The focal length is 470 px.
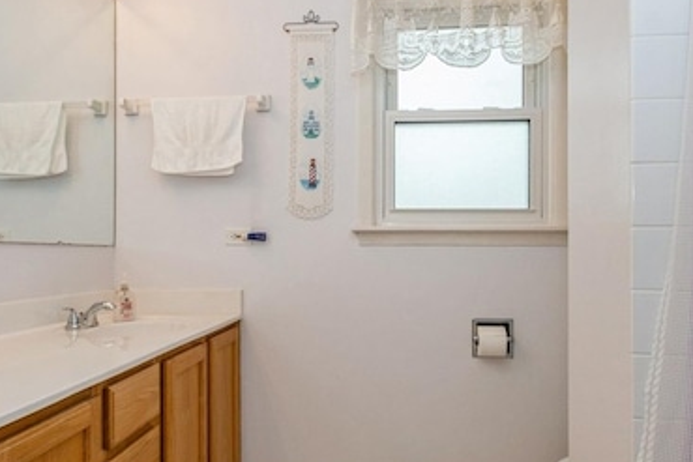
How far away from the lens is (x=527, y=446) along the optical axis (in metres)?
1.84

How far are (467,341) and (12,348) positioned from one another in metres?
1.54

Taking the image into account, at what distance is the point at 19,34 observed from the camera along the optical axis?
5.05 feet

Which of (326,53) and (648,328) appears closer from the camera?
(648,328)

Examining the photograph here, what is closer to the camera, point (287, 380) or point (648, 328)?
point (648, 328)

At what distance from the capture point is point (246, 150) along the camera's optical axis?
6.42ft

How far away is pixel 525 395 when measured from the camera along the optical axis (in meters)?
1.86

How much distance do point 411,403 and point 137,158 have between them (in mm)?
1530

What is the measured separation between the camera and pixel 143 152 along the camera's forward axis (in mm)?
1980

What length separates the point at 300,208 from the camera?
193 centimetres

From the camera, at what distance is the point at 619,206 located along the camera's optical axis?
36.7 inches

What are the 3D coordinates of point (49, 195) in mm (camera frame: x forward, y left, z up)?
(1665, 1088, 127)

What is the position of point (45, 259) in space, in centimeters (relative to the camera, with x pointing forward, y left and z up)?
(159, 106, -10)

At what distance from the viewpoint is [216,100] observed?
1897 mm

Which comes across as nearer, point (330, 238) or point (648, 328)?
point (648, 328)

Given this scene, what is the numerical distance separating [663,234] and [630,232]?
0.17 feet

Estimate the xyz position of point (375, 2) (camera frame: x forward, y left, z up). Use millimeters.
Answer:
(1939, -107, 903)

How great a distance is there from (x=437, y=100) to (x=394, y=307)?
2.88 ft

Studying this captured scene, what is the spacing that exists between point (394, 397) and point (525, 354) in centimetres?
54

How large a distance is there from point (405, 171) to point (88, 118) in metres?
1.30

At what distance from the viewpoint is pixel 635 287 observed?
88cm
